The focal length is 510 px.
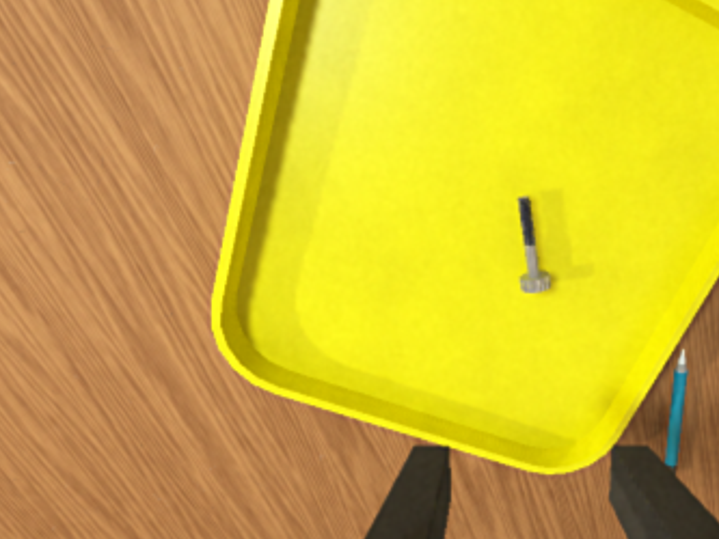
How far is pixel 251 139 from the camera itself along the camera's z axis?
0.299 meters

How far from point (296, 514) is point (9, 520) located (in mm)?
218

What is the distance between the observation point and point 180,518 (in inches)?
16.68

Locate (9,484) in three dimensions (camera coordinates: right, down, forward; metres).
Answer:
(-0.252, 0.165, 0.437)

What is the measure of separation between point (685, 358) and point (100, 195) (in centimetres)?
38.2

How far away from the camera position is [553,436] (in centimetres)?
34.1

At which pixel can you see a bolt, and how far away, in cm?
(534, 270), 29.7 cm

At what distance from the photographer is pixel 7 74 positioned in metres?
0.343

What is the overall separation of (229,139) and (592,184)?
208 millimetres

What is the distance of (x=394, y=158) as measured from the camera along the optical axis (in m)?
0.310

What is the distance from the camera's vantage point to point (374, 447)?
0.374 m

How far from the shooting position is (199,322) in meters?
0.368

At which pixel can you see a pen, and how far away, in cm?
[676,415], 31.2 cm

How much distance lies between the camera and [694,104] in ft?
0.876

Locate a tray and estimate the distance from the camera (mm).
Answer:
[469,108], 294 mm

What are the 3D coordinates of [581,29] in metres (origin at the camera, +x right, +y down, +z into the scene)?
(0.118, -0.126, 0.271)
